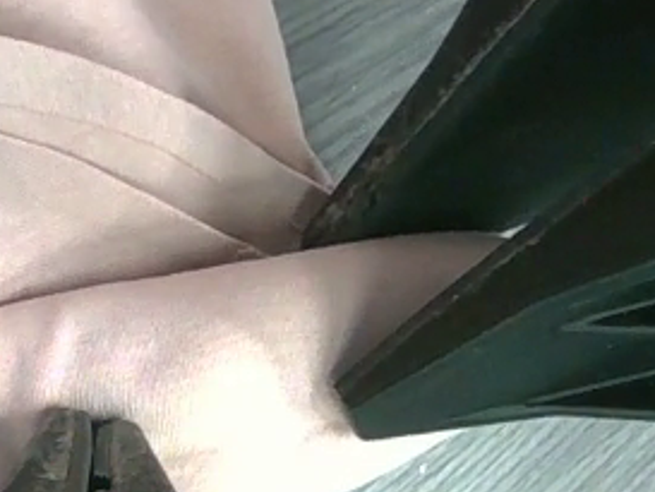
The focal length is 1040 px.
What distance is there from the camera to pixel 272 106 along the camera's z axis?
0.168 metres

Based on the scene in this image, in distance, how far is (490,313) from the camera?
0.133m

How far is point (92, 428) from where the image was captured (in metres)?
0.135

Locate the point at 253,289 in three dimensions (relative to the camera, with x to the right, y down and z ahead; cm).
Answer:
(-1.1, 0.6, 15.3)

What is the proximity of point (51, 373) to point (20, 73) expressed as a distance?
0.136 ft

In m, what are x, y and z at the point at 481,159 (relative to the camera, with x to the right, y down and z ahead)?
(0.020, -0.012, 0.155)

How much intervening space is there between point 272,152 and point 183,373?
0.041m

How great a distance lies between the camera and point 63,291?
14.7 centimetres

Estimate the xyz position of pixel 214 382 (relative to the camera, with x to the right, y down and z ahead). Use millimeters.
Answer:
(-16, 20, 148)

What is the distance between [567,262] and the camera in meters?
0.125

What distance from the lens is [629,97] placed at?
0.152 m

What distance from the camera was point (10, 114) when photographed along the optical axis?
0.138 metres

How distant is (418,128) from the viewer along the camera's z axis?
5.85 inches

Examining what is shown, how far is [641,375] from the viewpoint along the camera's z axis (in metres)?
0.151

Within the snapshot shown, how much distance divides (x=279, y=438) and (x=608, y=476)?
0.413ft
